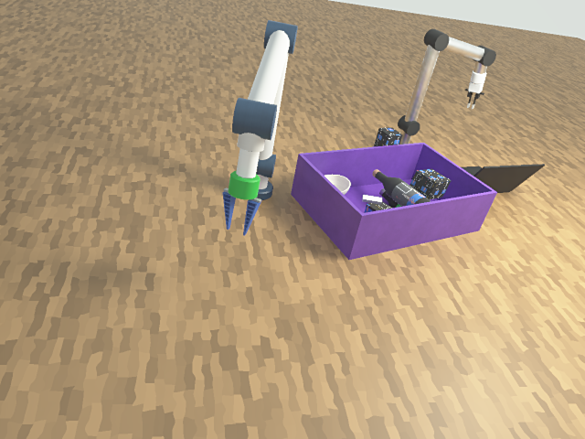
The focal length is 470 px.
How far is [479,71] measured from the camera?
2.060m

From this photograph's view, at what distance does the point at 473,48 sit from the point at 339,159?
782 millimetres

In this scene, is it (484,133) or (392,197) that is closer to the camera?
(392,197)

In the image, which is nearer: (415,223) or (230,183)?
(230,183)

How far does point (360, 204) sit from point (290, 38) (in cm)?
65.9

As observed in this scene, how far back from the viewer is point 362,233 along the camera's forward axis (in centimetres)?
144.7

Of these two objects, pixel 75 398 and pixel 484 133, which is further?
pixel 484 133

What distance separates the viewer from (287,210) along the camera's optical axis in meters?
1.670

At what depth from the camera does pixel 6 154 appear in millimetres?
1674

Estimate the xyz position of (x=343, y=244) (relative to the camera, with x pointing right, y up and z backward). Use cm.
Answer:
(16.2, -8.0, -150.7)

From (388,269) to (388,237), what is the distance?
10.7cm

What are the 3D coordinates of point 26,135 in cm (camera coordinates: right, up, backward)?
(-101.5, 32.0, -180.4)

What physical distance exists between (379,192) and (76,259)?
3.584 feet

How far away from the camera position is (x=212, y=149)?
77.27 inches

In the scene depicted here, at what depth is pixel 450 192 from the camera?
6.086ft

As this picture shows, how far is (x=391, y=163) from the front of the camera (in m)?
1.917

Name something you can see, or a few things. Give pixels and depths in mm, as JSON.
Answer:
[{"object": "bottle", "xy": [399, 190], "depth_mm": 1671}, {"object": "box", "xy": [430, 183], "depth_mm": 1662}]

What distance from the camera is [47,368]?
100.5 cm
